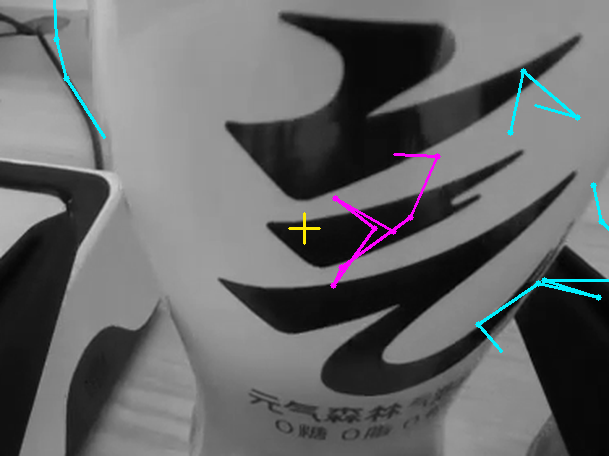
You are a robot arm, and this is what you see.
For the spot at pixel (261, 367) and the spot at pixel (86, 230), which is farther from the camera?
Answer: the spot at pixel (86, 230)
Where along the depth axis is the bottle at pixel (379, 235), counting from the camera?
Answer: 5.4 centimetres
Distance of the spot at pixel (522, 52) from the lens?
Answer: 4.8 centimetres
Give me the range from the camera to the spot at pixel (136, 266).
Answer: 18.8 centimetres
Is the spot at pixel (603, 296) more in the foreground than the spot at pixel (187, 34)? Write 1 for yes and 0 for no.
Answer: 0
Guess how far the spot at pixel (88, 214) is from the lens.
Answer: 16.7 centimetres
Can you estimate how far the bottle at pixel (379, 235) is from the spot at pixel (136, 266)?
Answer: 15.1 centimetres
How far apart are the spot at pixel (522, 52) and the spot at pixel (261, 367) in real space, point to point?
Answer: 4.5 centimetres
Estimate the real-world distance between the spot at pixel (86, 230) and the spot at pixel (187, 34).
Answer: 13.1 centimetres
